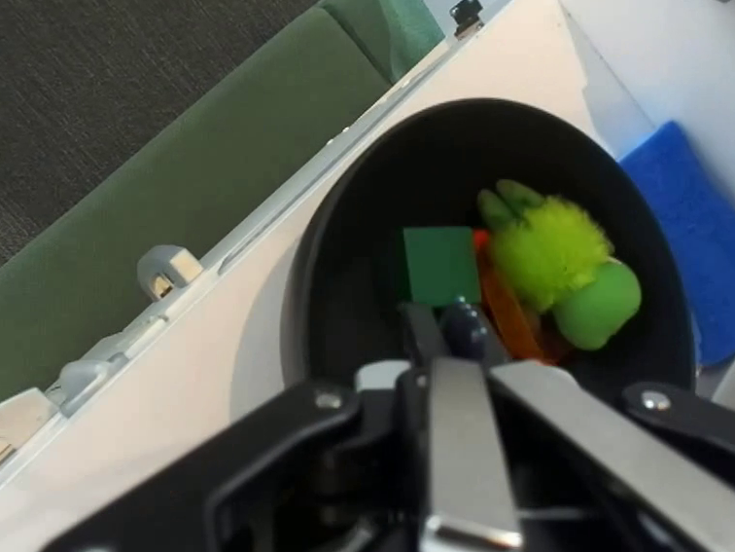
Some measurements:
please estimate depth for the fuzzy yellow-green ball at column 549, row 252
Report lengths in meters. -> 0.276 meters
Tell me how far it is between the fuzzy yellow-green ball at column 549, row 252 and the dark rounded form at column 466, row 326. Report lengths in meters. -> 0.125 meters
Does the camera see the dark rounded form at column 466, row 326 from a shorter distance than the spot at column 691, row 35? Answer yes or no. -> yes
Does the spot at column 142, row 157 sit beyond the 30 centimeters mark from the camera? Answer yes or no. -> yes
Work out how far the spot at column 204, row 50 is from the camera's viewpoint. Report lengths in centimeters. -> 115.9 centimeters
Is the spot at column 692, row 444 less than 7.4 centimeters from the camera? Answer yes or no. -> no
